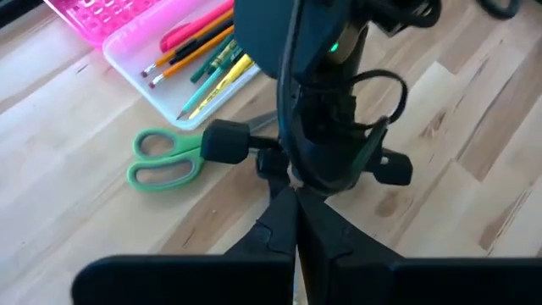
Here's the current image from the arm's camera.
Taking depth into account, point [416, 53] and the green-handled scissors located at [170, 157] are 338 millimeters apart.
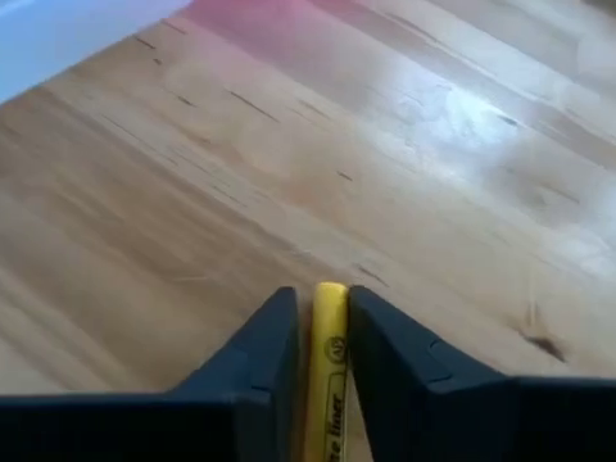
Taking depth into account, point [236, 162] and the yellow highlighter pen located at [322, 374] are 67 millimeters apart.
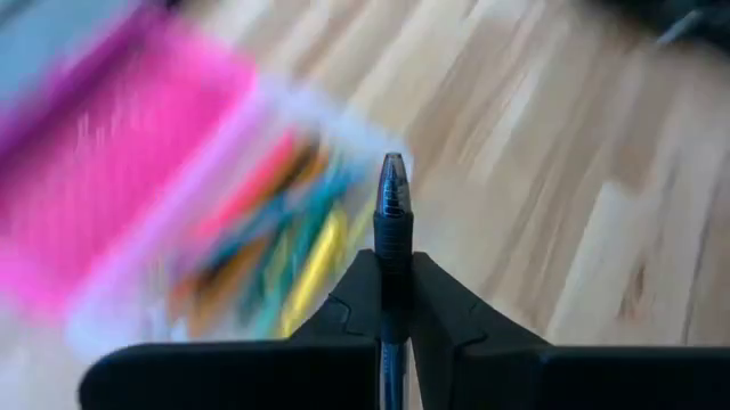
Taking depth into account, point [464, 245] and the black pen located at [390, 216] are 202 millimeters apart.
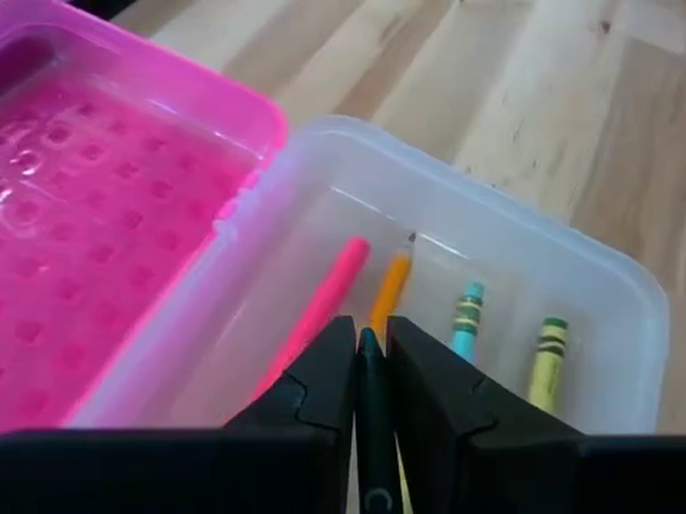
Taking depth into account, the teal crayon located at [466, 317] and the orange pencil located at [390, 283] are 29 millimeters apart.
